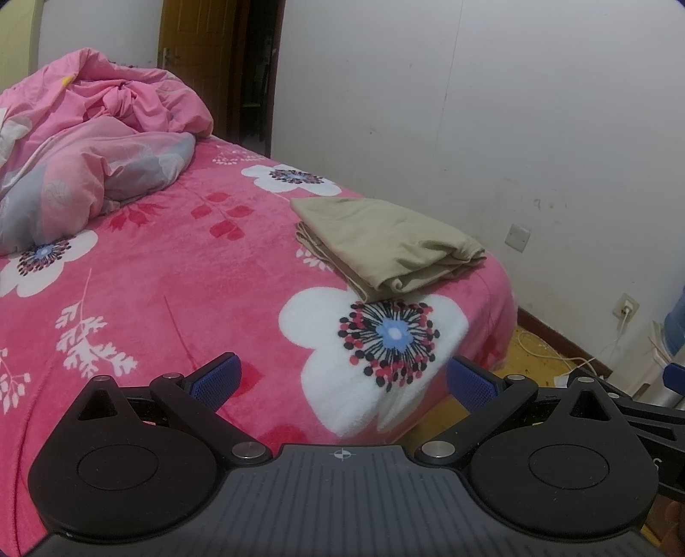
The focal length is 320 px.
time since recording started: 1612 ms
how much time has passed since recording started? 1612 ms have passed since recording started.
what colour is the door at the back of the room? brown
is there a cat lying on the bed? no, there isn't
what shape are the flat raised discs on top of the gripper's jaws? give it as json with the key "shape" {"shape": "round"}
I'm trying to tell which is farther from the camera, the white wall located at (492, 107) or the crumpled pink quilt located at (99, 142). The white wall
